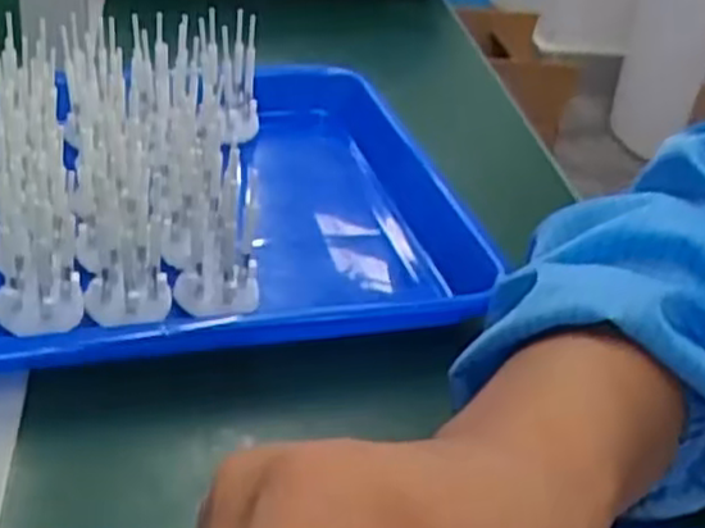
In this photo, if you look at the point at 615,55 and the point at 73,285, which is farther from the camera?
the point at 615,55

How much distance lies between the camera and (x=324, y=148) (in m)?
0.560

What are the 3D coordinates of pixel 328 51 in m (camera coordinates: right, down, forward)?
(-0.020, -0.175, 0.733)

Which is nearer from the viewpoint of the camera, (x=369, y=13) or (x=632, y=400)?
(x=632, y=400)

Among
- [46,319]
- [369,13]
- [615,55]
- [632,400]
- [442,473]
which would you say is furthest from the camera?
[615,55]

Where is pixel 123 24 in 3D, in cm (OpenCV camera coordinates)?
(-21.0, -21.9, 79.4)

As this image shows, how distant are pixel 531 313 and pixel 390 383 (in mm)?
107

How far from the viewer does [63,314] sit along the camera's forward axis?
382mm

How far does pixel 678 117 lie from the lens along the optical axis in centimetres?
247.7

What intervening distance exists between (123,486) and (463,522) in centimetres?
17.6

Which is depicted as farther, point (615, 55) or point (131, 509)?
point (615, 55)

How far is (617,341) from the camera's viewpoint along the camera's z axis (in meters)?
0.293

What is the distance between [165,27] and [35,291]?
195mm

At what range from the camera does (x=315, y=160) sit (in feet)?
1.800

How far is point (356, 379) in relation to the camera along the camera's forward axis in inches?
15.67

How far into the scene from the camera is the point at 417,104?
2.743 ft

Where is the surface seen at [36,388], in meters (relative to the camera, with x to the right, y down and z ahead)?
(-0.131, 0.052, 0.362)

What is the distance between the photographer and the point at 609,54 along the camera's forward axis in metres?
2.247

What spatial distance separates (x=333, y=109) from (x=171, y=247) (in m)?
0.181

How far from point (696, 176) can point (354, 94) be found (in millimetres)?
255

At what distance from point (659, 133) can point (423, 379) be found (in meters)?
2.243

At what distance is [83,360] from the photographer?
37.6 cm

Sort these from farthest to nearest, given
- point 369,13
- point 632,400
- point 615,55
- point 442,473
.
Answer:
point 615,55 > point 369,13 > point 632,400 > point 442,473
